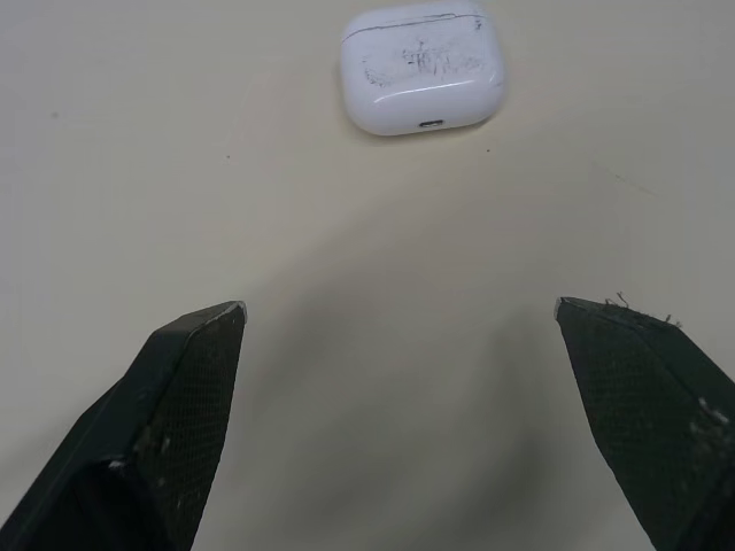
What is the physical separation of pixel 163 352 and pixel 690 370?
7.8 cm

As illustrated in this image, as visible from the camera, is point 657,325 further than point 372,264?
No

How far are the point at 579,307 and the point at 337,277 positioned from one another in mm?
66

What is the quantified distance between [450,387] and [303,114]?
99 mm

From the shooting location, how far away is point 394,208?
0.457ft

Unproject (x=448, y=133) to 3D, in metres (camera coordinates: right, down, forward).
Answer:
(0.026, -0.046, 0.145)

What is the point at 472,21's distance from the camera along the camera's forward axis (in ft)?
0.444

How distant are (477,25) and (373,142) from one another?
46mm

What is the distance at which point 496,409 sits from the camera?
0.109 m

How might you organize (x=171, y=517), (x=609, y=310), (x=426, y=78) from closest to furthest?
(x=171, y=517) < (x=609, y=310) < (x=426, y=78)

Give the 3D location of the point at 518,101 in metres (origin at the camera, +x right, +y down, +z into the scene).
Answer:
(0.049, -0.057, 0.148)

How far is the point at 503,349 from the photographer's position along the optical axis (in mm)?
115

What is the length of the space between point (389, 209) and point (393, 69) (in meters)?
0.041

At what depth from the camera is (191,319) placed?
81mm

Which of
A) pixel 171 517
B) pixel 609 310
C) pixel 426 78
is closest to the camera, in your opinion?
pixel 171 517

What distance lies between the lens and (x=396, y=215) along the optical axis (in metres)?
0.139

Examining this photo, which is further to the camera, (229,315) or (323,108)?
(323,108)

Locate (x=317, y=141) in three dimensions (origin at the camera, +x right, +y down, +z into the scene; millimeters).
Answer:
(-17, -44, 147)

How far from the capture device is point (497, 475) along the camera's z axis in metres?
0.103

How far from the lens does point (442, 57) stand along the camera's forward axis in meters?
0.133

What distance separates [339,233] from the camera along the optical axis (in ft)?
0.450

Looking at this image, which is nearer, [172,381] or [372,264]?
[172,381]
